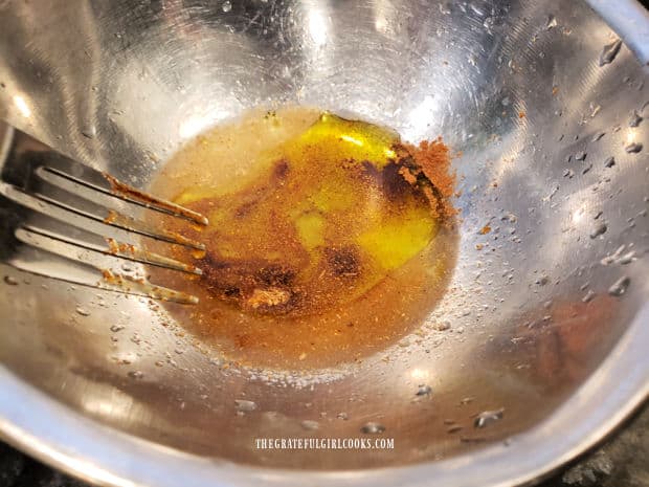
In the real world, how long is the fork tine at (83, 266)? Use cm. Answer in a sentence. It comes to about 4.3 cm.
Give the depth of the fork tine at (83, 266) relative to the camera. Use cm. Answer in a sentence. That's 18.7 cm.
